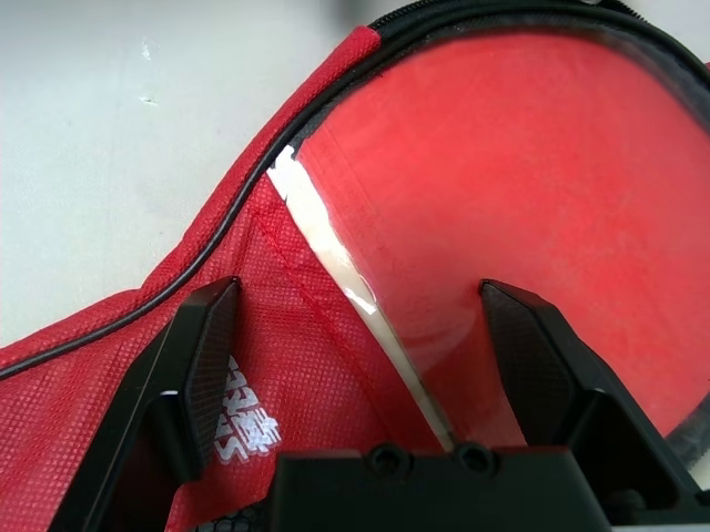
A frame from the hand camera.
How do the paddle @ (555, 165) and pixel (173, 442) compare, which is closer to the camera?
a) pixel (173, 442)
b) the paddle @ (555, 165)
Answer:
a
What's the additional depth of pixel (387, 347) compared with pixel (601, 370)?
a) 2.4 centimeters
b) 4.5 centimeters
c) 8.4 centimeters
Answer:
b
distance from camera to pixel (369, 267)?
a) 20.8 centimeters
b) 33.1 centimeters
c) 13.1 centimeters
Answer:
c
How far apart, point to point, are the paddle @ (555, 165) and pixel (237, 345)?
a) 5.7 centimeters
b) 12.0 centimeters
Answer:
b
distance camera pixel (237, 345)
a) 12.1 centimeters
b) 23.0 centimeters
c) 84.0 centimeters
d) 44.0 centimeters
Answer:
a
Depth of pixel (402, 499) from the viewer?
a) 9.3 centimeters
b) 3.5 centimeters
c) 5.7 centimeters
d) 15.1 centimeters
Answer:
c
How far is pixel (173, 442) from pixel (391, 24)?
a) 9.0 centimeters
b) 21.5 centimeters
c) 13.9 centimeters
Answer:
c
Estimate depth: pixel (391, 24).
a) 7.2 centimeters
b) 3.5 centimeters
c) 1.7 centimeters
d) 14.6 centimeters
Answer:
d
